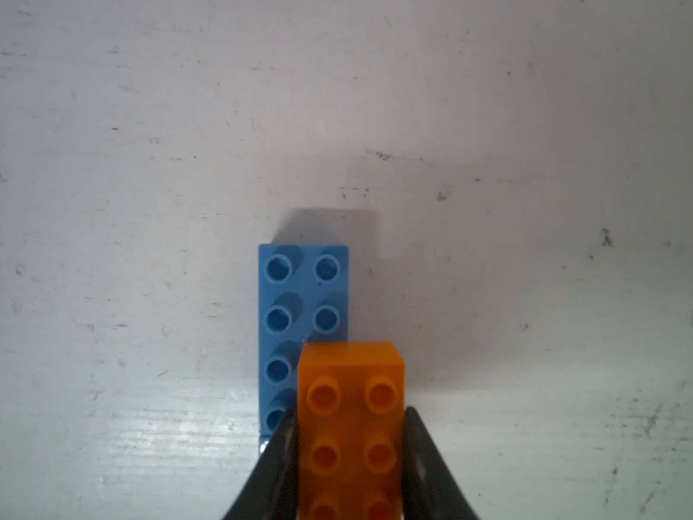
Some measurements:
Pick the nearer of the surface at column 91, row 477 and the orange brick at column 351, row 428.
The orange brick at column 351, row 428 is in front.
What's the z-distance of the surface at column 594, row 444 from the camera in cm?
Its depth is about 13.3 cm.
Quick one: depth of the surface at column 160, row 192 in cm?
11.4 cm, roughly.
